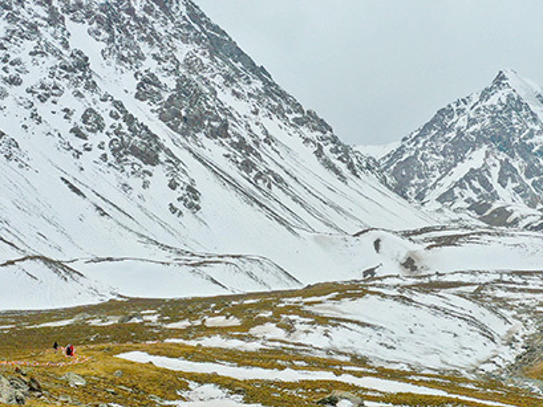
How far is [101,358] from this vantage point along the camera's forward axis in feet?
221

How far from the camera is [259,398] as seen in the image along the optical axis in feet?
170

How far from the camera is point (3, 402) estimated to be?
38.5 m

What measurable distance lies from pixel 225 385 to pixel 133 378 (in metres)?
8.54

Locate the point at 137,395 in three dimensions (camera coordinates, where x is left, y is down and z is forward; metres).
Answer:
(10.98, 15.92, 49.27)

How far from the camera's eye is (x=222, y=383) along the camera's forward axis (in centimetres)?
5766

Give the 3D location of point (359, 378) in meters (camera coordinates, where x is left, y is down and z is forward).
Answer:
(-10.52, 21.27, 72.08)

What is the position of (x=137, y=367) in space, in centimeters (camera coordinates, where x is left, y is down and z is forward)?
(1354, 1681, 6084)

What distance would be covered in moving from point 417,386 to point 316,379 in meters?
11.7

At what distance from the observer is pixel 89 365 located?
59558 millimetres

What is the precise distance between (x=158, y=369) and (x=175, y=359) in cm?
923

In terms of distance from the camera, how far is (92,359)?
65012 millimetres

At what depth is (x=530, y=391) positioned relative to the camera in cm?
7625

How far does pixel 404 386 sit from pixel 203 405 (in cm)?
2837

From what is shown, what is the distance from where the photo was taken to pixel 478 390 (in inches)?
2806
